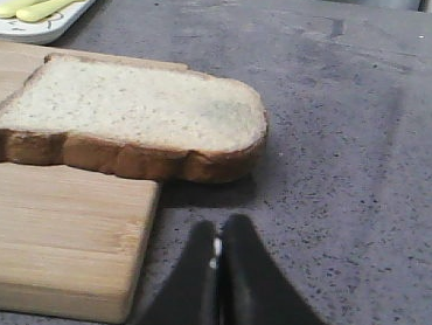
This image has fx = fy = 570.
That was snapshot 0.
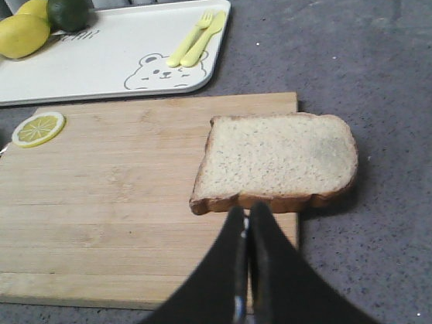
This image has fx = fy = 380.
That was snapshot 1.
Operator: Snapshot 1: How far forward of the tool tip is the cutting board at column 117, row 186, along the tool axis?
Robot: Roughly 0.222m ahead of the tips.
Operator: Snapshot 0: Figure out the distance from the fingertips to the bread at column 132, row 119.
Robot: 0.188m, roughly.
